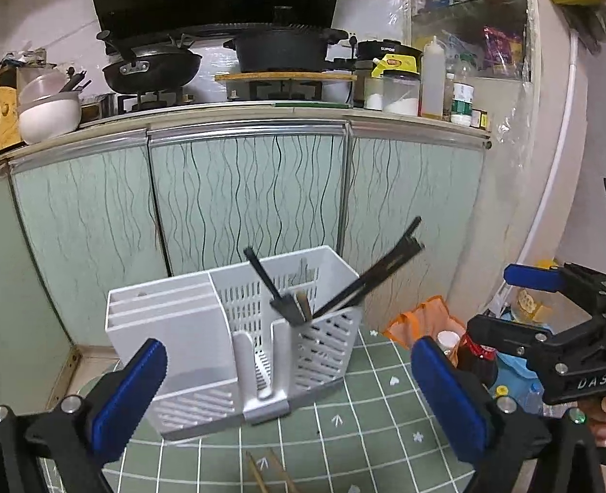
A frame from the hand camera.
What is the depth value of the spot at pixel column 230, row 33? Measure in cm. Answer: 91.6 cm
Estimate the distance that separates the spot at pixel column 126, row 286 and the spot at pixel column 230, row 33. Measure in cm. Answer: 98.9 cm
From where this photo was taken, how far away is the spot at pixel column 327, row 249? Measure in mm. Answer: 335 mm
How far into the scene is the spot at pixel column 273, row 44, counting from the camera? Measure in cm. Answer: 70.3 cm
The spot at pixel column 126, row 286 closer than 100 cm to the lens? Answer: yes
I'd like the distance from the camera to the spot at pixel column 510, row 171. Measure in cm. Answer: 64.0 cm
